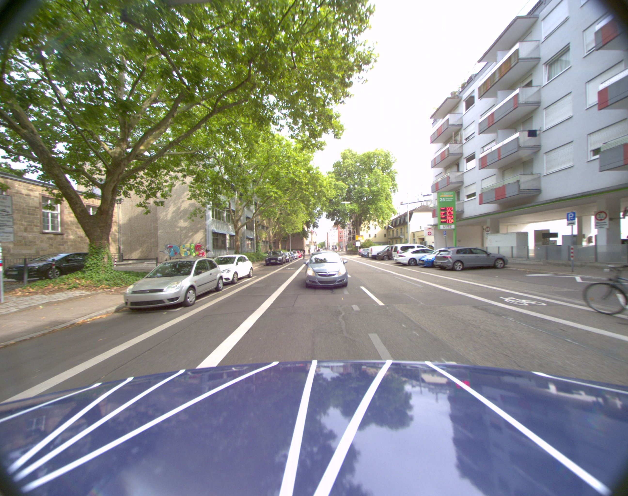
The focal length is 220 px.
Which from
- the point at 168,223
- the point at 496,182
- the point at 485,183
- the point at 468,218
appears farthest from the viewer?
the point at 168,223

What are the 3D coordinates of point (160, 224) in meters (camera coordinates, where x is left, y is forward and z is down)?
(18.54, 26.42, -3.11)

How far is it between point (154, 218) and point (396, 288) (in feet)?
95.4

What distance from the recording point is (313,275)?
27.6ft

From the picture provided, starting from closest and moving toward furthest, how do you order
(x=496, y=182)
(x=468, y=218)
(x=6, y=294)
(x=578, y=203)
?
(x=6, y=294) → (x=578, y=203) → (x=496, y=182) → (x=468, y=218)

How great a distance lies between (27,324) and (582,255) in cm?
2303

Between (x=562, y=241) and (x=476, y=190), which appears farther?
(x=476, y=190)

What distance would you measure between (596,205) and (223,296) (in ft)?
64.9

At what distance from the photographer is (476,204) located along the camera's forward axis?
20.0m

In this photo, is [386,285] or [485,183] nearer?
[386,285]

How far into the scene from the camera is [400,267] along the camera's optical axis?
17727mm

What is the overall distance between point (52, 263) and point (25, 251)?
11.4 m

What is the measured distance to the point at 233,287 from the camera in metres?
10.8

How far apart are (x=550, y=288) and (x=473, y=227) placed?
21876 mm

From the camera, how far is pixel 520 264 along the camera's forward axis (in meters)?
15.5

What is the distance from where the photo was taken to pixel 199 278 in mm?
7416

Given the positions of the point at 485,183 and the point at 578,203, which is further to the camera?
the point at 485,183

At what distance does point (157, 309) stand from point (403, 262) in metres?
17.1

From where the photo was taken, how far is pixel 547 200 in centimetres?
1385

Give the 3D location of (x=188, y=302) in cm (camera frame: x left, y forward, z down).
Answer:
(374, 650, 153)

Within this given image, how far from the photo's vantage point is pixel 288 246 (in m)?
75.5

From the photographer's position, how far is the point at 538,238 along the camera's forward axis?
15542 millimetres

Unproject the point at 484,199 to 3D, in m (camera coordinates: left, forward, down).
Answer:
(-13.18, 17.17, -3.96)
